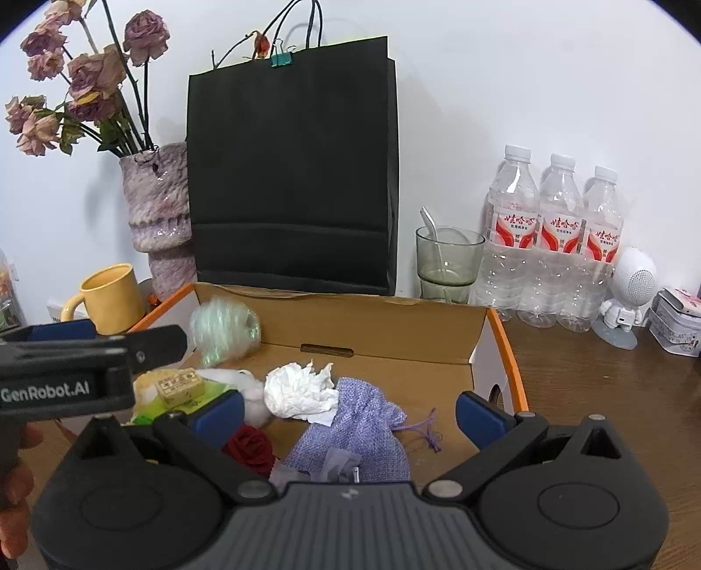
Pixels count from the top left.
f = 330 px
Prompt: closer one? the box / the red rose
Response: the red rose

Prompt: Tell me: the grey wrapper or the tissue, which is nearer the camera?
Response: the grey wrapper

Prompt: The tissue width? A rough figure will do. Don't use digits.
Response: six centimetres

